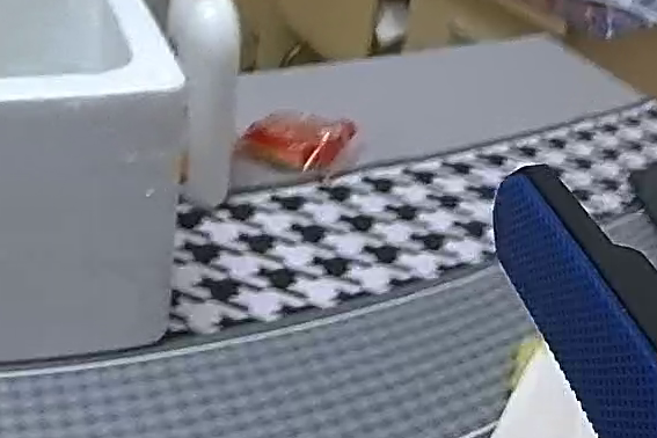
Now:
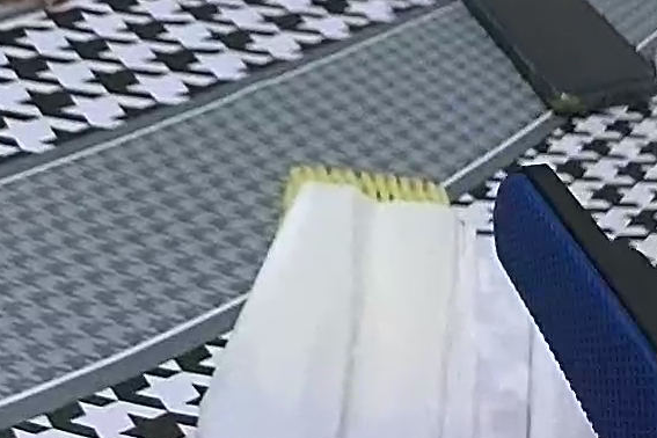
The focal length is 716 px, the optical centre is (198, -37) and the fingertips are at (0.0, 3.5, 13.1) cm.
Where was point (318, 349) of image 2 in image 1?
out of view
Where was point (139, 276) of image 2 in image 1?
[410, 409]
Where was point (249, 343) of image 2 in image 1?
out of view
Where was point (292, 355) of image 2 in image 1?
out of view
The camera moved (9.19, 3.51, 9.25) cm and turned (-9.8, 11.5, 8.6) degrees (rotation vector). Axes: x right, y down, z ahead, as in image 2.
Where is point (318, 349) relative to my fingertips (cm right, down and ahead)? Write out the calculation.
Match in image 1: out of view, so can't triangulate
Depth: about 20.3 cm
Right of the camera: about 3.8 cm
Down from the camera: about 12.4 cm
Offset = (right, down, depth) - fingertips = (3.8, 12.4, 20.3) - (0.0, 3.5, 13.1) = (3.8, 8.9, 7.2) cm
Between the fingers? no
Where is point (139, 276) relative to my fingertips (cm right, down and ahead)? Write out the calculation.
Match in image 1: (410, 409)
Lens distortion: too large to triangulate
Depth: about 25.4 cm
Right of the camera: about -2.2 cm
Down from the camera: about 11.9 cm
Offset = (right, down, depth) - fingertips = (-2.2, 11.9, 25.4) - (0.0, 3.5, 13.1) = (-2.2, 8.4, 12.3) cm
Between the fingers? no
